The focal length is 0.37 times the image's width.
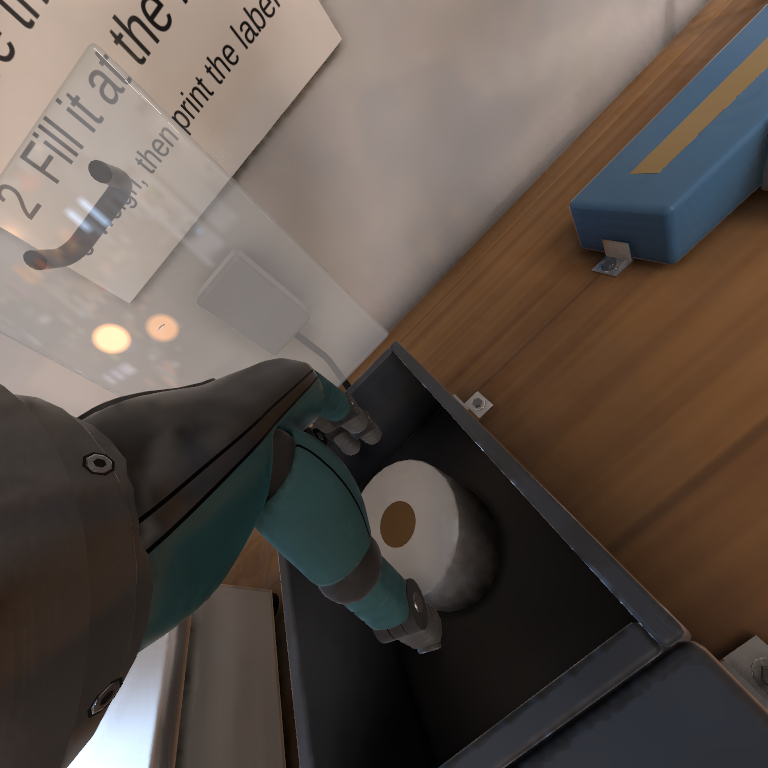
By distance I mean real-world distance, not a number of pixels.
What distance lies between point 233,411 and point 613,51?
0.549 metres

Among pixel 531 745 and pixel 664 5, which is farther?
pixel 664 5

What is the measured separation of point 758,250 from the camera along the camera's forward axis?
19.8 cm

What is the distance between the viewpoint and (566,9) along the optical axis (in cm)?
31.3

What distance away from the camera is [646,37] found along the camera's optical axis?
35.4 centimetres

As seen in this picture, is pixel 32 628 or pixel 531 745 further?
pixel 531 745

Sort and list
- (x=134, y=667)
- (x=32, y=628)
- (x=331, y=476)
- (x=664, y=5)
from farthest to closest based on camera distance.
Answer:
(x=664, y=5)
(x=134, y=667)
(x=331, y=476)
(x=32, y=628)

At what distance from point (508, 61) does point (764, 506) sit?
1.387 feet

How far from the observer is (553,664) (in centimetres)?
15.5

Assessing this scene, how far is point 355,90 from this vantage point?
0.935 feet

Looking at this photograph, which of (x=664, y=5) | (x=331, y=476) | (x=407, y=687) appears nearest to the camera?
(x=331, y=476)

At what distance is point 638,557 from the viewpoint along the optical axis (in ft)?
0.530

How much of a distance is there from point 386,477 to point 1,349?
1.222 ft

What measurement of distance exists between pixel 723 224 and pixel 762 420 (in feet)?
0.494

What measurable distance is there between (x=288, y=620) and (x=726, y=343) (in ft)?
0.965

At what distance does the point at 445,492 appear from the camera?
177mm

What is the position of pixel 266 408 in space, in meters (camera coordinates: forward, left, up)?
(0.087, 0.033, -0.007)

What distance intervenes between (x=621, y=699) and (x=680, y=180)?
275mm

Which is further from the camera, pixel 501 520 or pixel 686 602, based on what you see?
pixel 501 520

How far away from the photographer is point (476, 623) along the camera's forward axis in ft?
0.604

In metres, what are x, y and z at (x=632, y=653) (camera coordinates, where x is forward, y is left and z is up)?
(0.088, -0.069, -0.075)

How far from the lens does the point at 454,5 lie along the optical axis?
0.280 metres

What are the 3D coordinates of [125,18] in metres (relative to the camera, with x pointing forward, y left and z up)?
(0.217, 0.179, 0.253)
